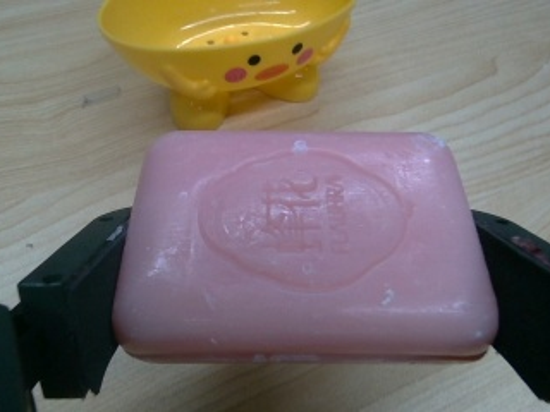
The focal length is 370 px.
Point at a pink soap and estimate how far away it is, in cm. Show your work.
Position in the image: (306, 244)
Edges: (126, 247), (478, 247)
Size in pixels = 478 − 126 = 352 px
Physical size ≈ 7.3 cm
Depth = focal length × physical size ÷ size in pixels = 370 × 7.3 ÷ 352 = 7.7 cm
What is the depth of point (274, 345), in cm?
7.0
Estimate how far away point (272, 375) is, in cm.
14.2
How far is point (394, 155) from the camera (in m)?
0.087
